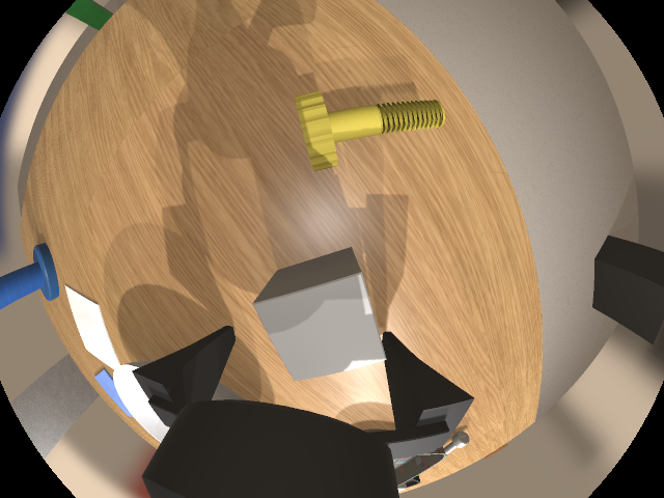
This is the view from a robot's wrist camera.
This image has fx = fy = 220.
Q1. How far away from the viewer does the block located at (321, 316) sit? Say it as you would aloud.
A1. nine centimetres

Q2. what in-plane offset gets the end effector aligned with the bolt located at (359, 123) in the wrist cam view
Say it as you would aloud.
A2. three centimetres to the right, then twelve centimetres up

Q3. The block located at (321, 316) — left of the gripper or not? Write 1 for yes and 0 for no.
A3. 0

Q4. Find which of the spot at (282, 57) and the bolt located at (458, 441) is closer to the robot's fingertips.
A4. the spot at (282, 57)

Q5. how far left-right is the tile located at (95, 325) relative to the hand
Say it as you would aloud.
A5. twenty-seven centimetres to the left

